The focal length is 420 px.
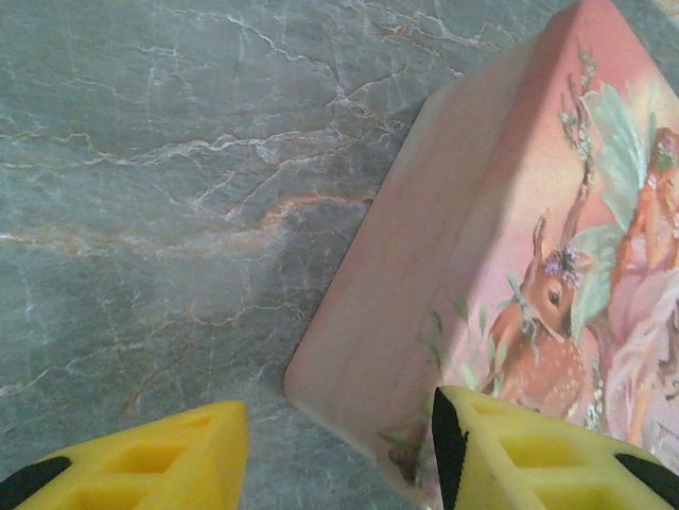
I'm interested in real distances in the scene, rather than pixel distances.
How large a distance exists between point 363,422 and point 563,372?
6.3 centimetres

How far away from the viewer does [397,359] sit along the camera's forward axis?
4.77 inches

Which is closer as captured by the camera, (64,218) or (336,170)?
(64,218)

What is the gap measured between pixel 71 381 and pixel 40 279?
35 millimetres

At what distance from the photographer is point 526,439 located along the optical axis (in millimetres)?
68

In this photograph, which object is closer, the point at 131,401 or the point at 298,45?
the point at 131,401

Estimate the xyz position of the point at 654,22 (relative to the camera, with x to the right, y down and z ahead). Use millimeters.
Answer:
(258, -188, 335)

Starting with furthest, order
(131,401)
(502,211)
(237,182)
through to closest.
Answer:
1. (237,182)
2. (131,401)
3. (502,211)

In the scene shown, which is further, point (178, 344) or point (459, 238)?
point (178, 344)

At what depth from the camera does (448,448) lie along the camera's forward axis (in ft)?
0.261

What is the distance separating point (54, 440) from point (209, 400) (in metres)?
0.050

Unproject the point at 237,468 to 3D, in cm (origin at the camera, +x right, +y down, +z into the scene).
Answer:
(-2.0, 4.4, 8.6)

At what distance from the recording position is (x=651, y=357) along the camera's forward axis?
150 mm

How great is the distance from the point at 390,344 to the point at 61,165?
12.4cm

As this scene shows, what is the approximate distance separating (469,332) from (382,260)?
5.5 cm

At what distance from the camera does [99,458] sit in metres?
0.064

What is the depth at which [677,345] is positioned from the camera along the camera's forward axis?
0.160 m

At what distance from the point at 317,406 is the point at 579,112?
131mm

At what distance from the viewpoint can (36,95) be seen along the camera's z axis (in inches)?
5.40

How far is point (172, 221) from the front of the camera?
0.155 meters

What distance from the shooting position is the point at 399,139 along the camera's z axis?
0.207 meters

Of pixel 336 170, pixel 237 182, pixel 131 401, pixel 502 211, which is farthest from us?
pixel 336 170

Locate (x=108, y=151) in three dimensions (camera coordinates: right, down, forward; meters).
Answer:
(-0.080, -0.037, 0.146)
